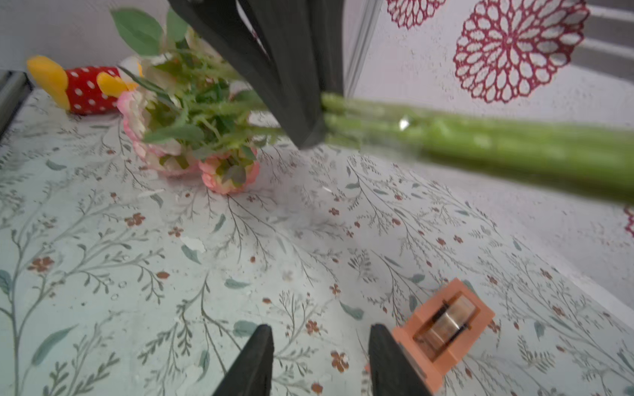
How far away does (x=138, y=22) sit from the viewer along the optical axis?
0.765ft

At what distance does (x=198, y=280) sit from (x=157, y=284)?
35mm

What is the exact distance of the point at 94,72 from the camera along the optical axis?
1.289 ft

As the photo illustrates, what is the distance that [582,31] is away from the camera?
0.39 metres

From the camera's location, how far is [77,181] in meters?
0.30

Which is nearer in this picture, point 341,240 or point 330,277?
point 330,277

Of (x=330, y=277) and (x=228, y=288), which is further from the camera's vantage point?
(x=330, y=277)

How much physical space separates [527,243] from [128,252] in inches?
24.10

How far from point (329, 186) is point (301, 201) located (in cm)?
7.2

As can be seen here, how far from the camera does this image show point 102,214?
0.918ft

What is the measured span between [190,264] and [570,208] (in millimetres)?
593

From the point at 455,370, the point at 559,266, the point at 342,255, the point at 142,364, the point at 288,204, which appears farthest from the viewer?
the point at 559,266

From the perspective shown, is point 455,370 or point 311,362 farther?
point 455,370

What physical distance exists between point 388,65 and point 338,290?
637mm

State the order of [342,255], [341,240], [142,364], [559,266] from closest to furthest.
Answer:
[142,364] < [342,255] < [341,240] < [559,266]

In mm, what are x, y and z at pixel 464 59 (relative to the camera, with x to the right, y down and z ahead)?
(320, -281, 537)

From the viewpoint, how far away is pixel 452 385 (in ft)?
0.76

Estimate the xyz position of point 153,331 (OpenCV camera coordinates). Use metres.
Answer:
(-0.132, 0.101, 0.206)

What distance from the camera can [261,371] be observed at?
0.256 ft

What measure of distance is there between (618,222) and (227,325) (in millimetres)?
575

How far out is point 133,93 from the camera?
0.25 m

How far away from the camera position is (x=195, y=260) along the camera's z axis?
26.4cm

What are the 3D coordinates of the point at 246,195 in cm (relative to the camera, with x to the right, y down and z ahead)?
(-10.2, -0.3, 36.4)
